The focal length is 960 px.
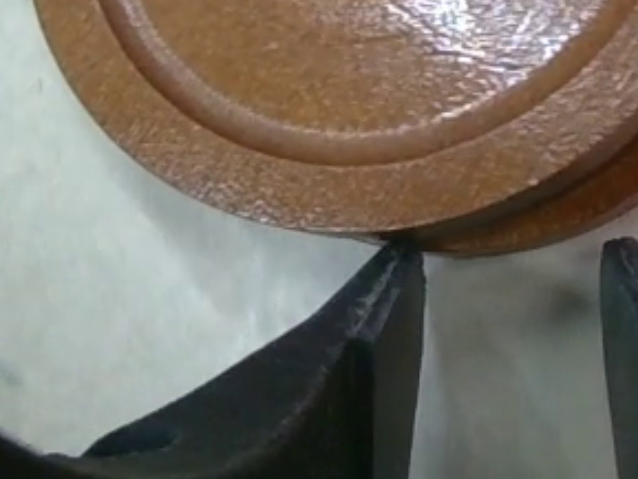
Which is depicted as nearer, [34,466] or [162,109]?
[34,466]

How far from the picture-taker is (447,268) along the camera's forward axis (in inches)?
6.24

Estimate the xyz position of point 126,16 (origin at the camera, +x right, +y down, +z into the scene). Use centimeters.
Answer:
(-2.8, -3.4, 15.0)

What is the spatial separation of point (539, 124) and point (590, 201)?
2.7 cm

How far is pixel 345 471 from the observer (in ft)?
0.282

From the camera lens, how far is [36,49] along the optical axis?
0.630 feet

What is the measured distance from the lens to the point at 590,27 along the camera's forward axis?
122 millimetres

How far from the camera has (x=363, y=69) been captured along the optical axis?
13.4 cm

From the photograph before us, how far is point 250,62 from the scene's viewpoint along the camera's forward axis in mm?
141

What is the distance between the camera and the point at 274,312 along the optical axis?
0.169m

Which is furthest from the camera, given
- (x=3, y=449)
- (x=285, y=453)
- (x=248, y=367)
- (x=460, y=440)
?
(x=460, y=440)

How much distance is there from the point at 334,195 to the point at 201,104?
2.5 centimetres

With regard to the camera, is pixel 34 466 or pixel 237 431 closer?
pixel 34 466

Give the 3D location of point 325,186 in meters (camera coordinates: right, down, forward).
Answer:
(0.001, -0.007, 0.134)

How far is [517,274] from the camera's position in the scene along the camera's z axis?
0.154 metres

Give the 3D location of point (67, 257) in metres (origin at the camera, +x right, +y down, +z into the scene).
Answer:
(-0.044, 0.003, 0.185)

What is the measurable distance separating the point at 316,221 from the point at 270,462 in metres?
0.068

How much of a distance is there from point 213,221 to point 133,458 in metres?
0.101

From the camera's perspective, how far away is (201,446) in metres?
0.076

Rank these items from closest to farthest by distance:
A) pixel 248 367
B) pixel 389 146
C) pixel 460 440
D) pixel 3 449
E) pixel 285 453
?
pixel 3 449 → pixel 285 453 → pixel 248 367 → pixel 389 146 → pixel 460 440

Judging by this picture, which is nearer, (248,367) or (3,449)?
(3,449)

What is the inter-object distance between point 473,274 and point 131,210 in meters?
0.064

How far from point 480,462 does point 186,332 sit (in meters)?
0.056
